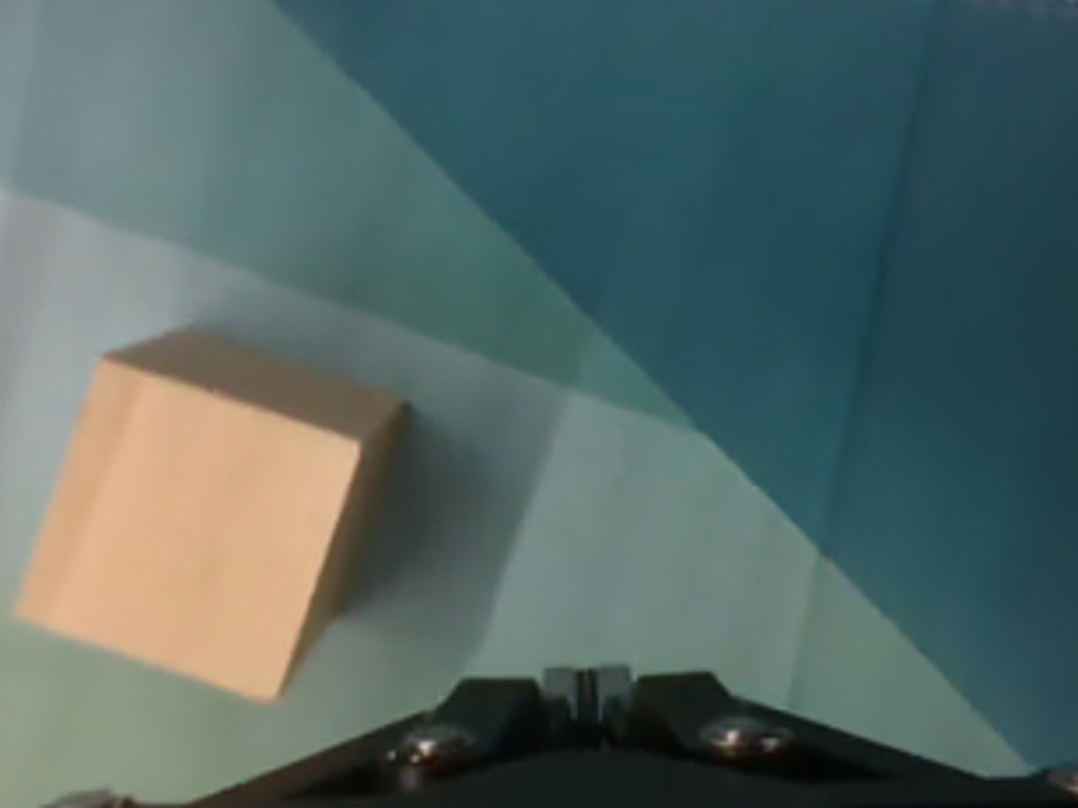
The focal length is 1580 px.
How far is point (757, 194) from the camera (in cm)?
38.9
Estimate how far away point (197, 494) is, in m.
0.34
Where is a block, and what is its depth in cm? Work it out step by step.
Pixel: (229, 445)
Edge pixels: (158, 663), (263, 354)
Size in the image = sqrt((263 - 158)**2 + (663 - 354)**2) = 326 px
True size ~ 7.4 cm
Distance from the camera = focal length * true size / size in the image = 1580 * 7.4 / 326 = 35.9 cm
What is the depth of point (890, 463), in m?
0.39
